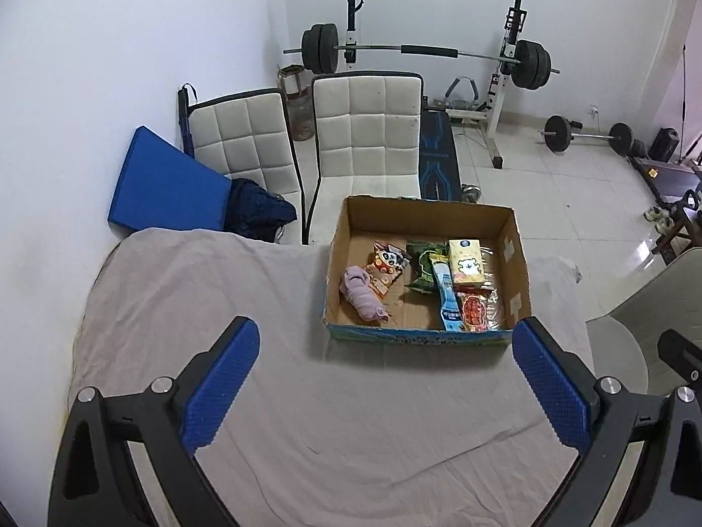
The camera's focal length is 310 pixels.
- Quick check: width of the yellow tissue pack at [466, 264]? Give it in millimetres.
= 63
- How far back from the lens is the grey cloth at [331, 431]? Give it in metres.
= 0.411
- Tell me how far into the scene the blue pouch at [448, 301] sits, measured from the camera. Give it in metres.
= 0.512
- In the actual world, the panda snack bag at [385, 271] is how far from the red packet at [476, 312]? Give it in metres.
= 0.181
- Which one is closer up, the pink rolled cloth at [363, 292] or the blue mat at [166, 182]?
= pink rolled cloth
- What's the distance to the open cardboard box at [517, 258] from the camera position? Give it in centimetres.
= 52.7
